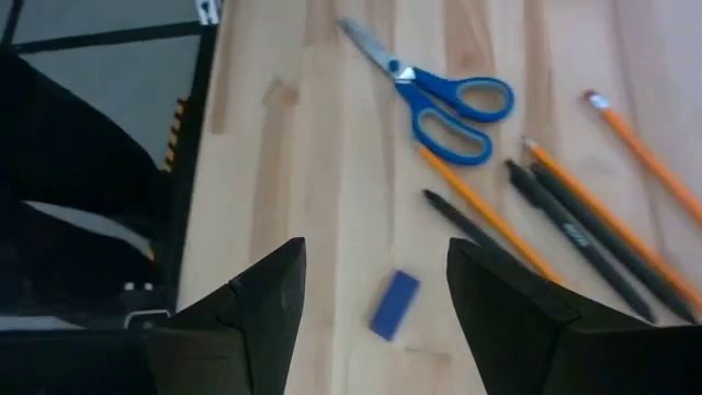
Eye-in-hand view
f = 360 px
Compute the lateral displacement of the blue-handled scissors from the center of the fingertips. (Unit: m) Answer in JSON. Positive means right.
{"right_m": 0.060}
Is the small blue block to your left, gripper-wise? Answer in JSON.
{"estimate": false}
My hand camera: how far up or down to the blue-handled scissors from my aim? (Unit: m) Answer in JSON. Positive means down.
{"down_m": -0.038}
